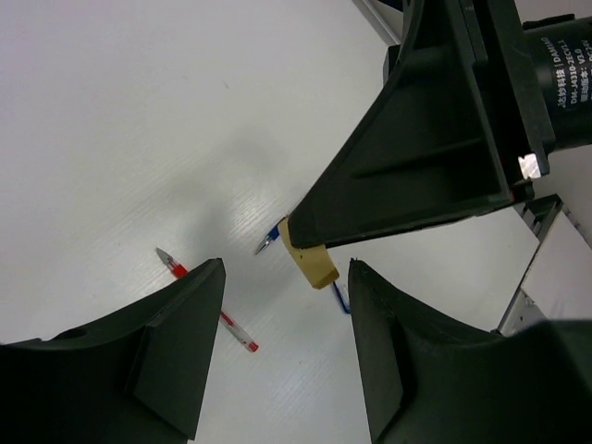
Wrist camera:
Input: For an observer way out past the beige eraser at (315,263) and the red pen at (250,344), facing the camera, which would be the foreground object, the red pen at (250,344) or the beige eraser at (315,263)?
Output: the red pen
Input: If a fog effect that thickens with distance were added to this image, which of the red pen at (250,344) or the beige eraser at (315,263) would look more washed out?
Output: the red pen
